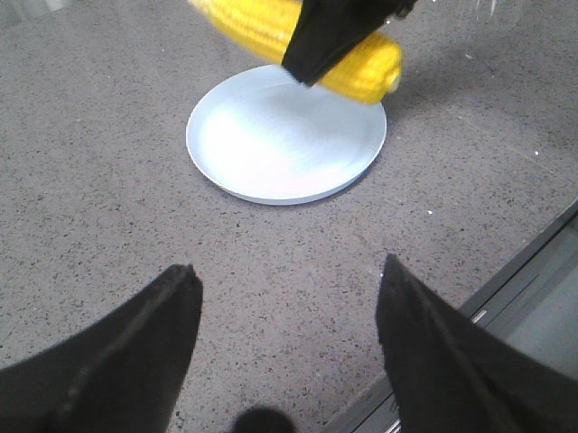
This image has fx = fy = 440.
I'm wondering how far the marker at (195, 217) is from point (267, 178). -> No marker in view.
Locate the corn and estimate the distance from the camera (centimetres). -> (361, 62), 30.6 centimetres
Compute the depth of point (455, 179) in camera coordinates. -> 37.0 centimetres.
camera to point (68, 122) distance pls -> 46.1 centimetres.
